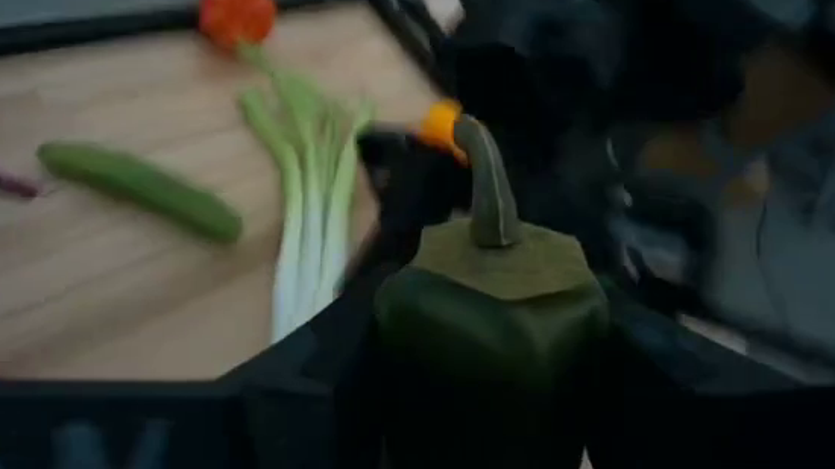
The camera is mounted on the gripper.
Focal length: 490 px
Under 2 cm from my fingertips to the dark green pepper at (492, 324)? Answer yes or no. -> No
